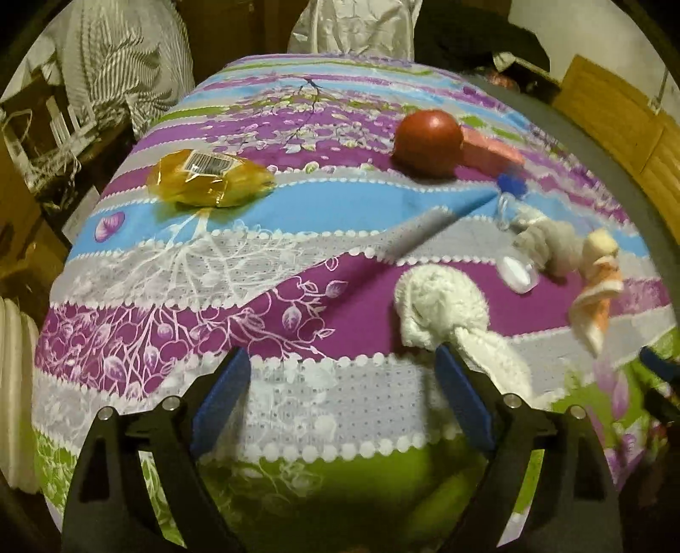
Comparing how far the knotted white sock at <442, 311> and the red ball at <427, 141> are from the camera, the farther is the red ball.
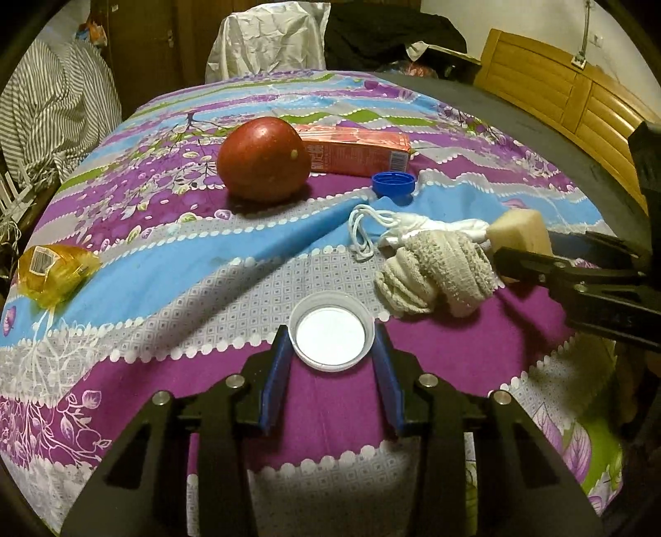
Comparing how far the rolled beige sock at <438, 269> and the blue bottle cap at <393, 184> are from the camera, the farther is the blue bottle cap.
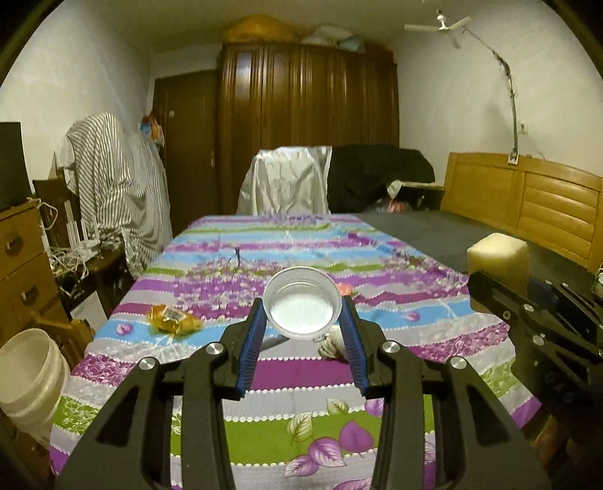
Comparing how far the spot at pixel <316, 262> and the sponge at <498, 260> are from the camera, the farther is the spot at pixel <316, 262>.
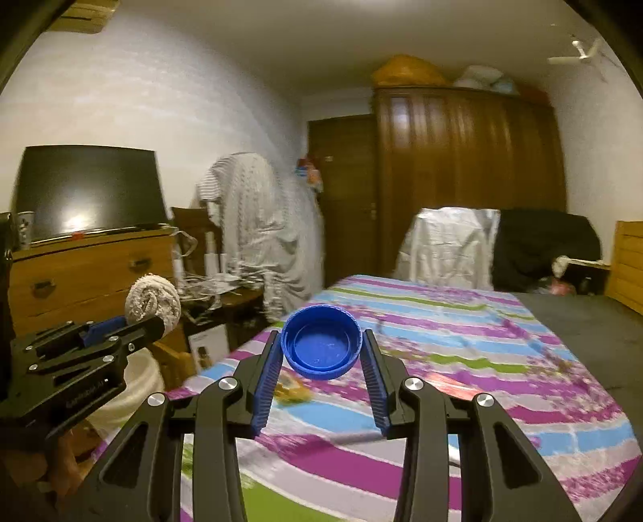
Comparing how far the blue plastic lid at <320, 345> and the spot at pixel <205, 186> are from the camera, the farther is the spot at pixel <205, 186>.
